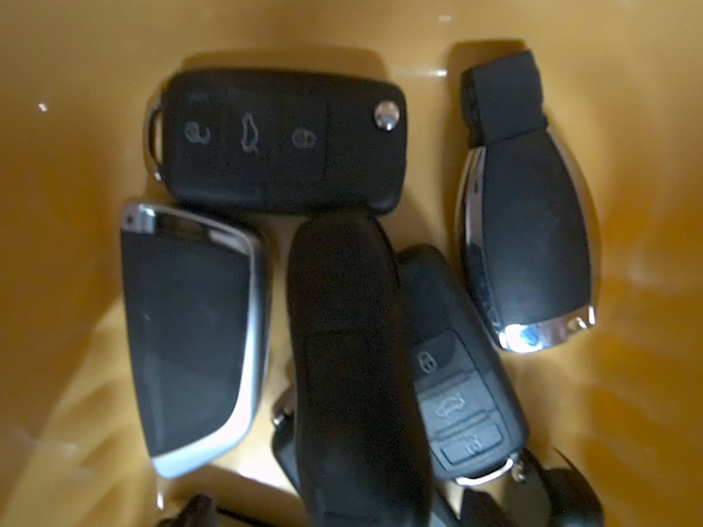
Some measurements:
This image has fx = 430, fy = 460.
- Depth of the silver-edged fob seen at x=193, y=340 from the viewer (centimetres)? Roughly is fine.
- Looks like 12 centimetres.
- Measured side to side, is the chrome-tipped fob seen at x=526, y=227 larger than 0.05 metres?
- No
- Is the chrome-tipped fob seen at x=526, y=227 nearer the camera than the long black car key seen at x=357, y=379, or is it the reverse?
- It's the long black car key.
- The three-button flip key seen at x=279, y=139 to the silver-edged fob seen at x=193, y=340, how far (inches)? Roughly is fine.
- Somewhere around 2 inches.
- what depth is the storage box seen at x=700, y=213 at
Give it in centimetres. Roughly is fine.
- Approximately 10 centimetres.
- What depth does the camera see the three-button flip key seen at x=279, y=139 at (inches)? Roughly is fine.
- 4 inches.
